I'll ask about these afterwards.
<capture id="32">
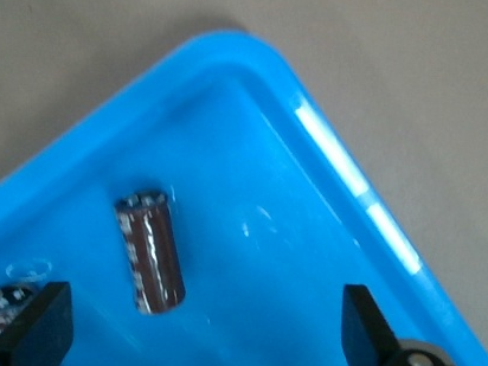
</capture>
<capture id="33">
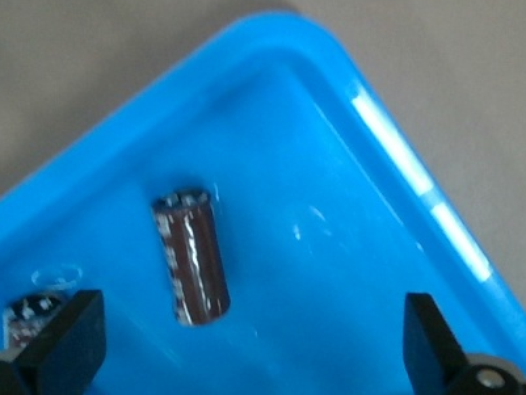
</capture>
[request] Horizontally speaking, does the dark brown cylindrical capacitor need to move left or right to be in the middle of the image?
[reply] Right.
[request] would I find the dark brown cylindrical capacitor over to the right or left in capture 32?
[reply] Left.
